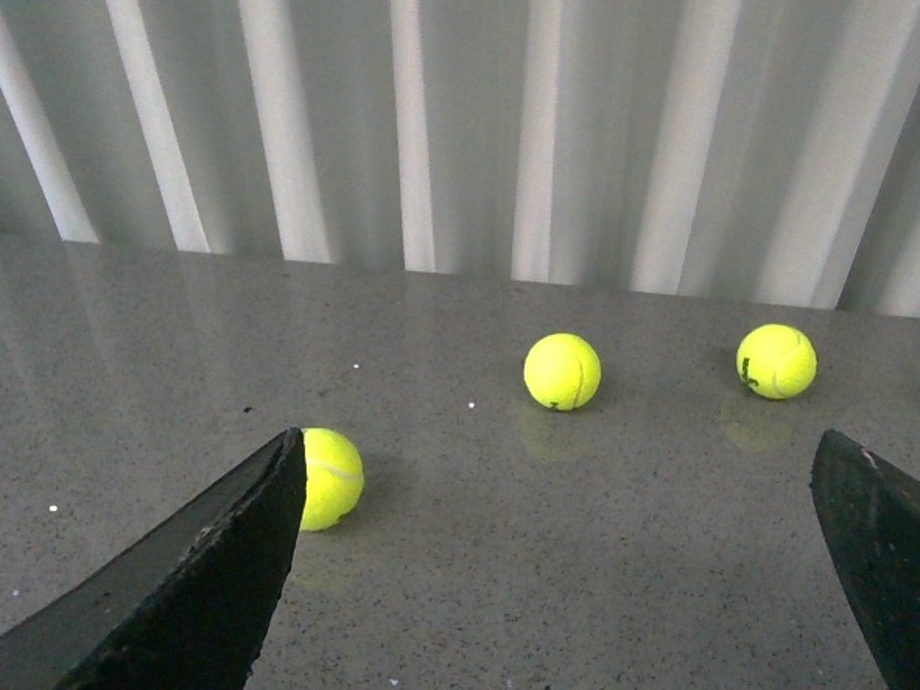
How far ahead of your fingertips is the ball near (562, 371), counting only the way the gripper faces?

Roughly 35.7 centimetres

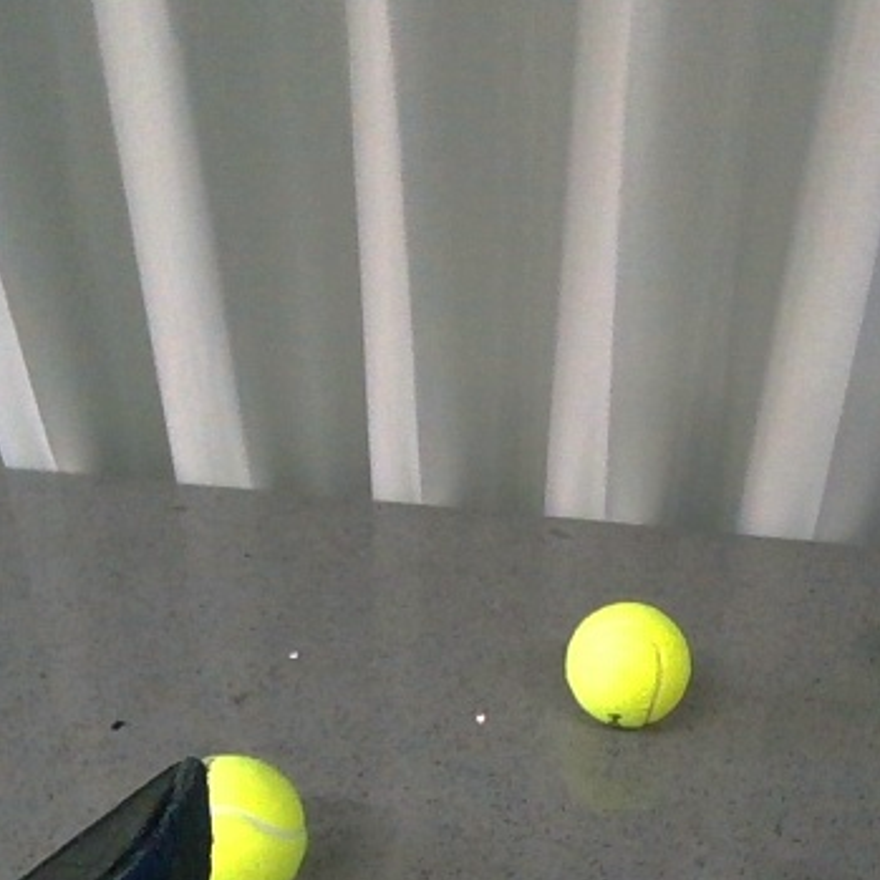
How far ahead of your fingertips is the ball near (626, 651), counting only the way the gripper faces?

Roughly 36.4 centimetres

